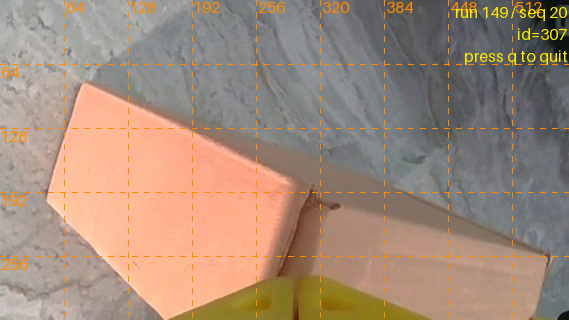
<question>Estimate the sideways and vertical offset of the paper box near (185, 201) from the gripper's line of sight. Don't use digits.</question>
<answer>left two centimetres / up zero centimetres</answer>
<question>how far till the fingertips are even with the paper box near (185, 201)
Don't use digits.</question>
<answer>three centimetres</answer>
